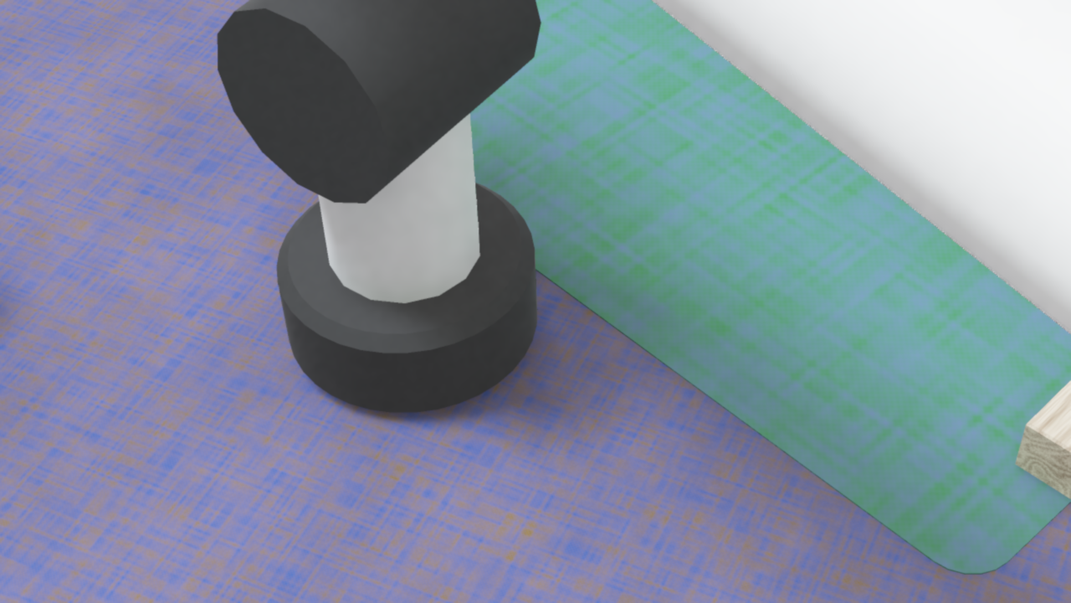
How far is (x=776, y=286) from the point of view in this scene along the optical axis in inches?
22.09

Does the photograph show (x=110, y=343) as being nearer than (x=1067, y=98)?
No

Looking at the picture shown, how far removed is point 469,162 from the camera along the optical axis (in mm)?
496

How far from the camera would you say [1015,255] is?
0.262 meters

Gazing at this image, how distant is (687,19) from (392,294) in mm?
231

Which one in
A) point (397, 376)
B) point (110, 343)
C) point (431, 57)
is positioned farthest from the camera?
point (110, 343)

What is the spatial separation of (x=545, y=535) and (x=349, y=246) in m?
0.102

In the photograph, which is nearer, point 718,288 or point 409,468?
point 409,468

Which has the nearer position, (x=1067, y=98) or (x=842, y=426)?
(x=1067, y=98)

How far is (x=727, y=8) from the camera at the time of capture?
28.3 centimetres

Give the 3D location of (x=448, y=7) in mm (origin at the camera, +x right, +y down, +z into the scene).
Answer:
(-23, -77, 451)

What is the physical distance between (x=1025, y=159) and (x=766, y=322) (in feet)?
0.974

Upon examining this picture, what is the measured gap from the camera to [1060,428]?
49.1 centimetres

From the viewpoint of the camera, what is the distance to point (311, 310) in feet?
1.681

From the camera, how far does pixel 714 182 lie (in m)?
0.597

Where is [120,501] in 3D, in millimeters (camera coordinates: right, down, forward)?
(-123, 59, 508)

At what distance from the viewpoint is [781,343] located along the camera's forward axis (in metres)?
0.543

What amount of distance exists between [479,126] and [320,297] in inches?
5.17

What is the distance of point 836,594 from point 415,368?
0.453ft

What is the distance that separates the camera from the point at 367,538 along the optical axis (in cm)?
49.6

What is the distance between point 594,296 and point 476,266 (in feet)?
0.176

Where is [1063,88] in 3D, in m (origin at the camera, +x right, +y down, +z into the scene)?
(0.078, -0.031, 0.252)

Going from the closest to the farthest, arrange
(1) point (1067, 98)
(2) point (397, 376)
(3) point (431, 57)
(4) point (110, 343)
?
1. (1) point (1067, 98)
2. (3) point (431, 57)
3. (2) point (397, 376)
4. (4) point (110, 343)
